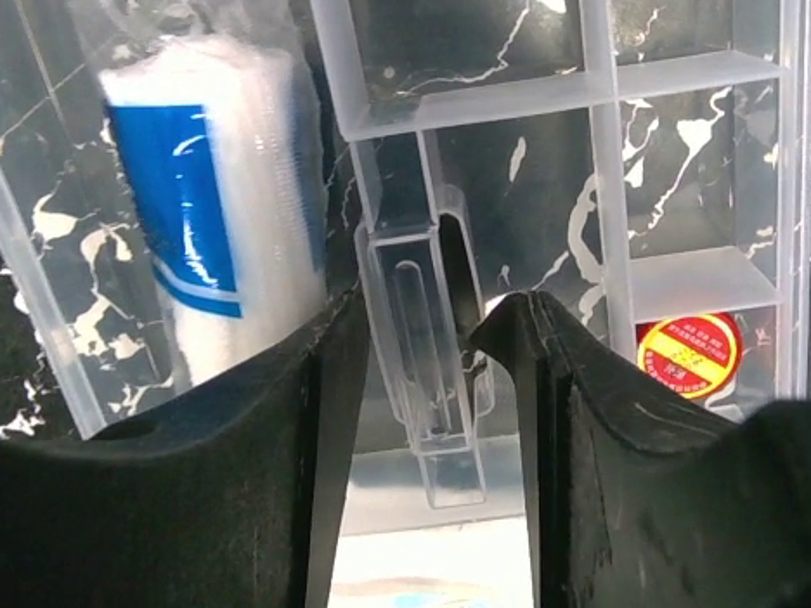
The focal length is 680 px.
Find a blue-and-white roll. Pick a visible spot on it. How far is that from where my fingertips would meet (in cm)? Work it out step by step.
Where the fingertips would meet: at (440, 301), depth ~ 14.9 cm
Blue-and-white roll: at (208, 210), depth ~ 11.7 cm
Ahead = object depth - fingertip depth = 11.7 - 14.9 = -3.2 cm
Right of the fingertips ~ -3.8 cm
Down from the fingertips ~ -1.9 cm
Straight-line distance = sqrt(ahead**2 + right**2 + down**2) = sqrt((-3.2)**2 + (-3.8)**2 + (-1.9)**2) = 5.3 cm
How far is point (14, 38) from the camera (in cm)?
14.1
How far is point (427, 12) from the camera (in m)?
0.140
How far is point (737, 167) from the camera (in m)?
0.152
